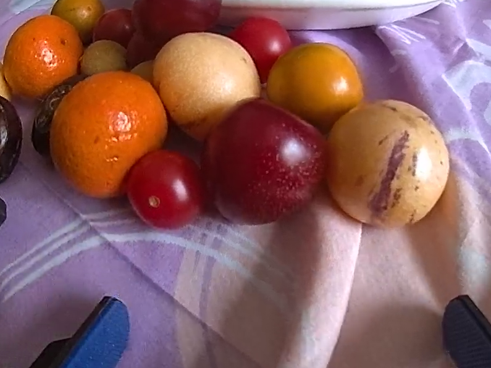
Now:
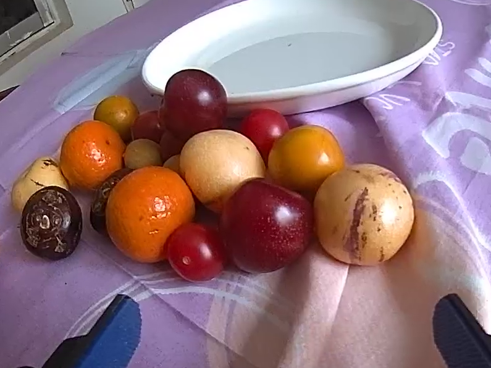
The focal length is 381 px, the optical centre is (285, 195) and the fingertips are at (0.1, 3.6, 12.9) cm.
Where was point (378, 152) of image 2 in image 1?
[397, 91]
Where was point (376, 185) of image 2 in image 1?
[418, 130]
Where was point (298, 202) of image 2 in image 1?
[315, 138]
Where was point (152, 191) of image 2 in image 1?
[115, 104]
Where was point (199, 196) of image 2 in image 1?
[175, 115]
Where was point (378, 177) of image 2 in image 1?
[419, 121]
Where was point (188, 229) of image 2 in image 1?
[158, 158]
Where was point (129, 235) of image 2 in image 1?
[79, 161]
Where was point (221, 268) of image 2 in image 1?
[197, 213]
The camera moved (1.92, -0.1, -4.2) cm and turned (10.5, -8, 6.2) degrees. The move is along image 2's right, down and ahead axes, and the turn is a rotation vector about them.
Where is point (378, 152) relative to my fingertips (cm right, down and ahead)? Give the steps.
Match in image 1: (397, 91)
Lens distortion: small
Corrected for the turn = (397, 91) rotated by (-10.5, 8, -6.2) degrees = (444, 146)
Disparity in x = 444 − 378 = 66 px
Pixels from centre = 444 − 285 = 159 px
Depth = (focal length × move right − pixels from centre × move ahead) / disparity = (381 × 1.92 − 159 × (-4.2)) / 66 = (731.52 − (-667.8)) / 66 = 1399.32 / 66 = 21.2 cm
Right of the camera = (x − centre x) × depth / focal length = (378 − 285) × 21.2 / 381 = 5.2 cm
Down from the camera = (y − centre y) × depth / focal length = (152 − 195) × 21.2 / 381 = -2.4 cm
From the fingertips = (right, down, depth) − fingertips = (5.2, -2.4, 21.2) − (0.1, 3.6, 12.9) = (5.1, -6.0, 8.3) cm
Between the fingers? no
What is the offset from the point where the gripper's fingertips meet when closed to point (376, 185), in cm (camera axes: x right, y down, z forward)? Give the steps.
Match in image 1: (418, 130)
Lens distortion: small
Corrected for the turn = (418, 130) rotated by (-10.5, 8, -6.2) degrees = (474, 181)
Disparity in x = 474 − 376 = 98 px
Pixels from centre = 474 − 285 = 189 px
Depth = (focal length × move right − pixels from centre × move ahead) / disparity = (381 × 1.92 − 189 × (-4.2)) / 98 = (731.52 − (-793.8)) / 98 = 1525.32 / 98 = 15.6 cm
Right of the camera = (x − centre x) × depth / focal length = (376 − 285) × 15.6 / 381 = 3.7 cm
Down from the camera = (y − centre y) × depth / focal length = (185 − 195) × 15.6 / 381 = -0.4 cm
From the fingertips = (right, down, depth) − fingertips = (3.7, -0.4, 15.6) − (0.1, 3.6, 12.9) = (3.6, -4.0, 2.7) cm
Between the fingers? no
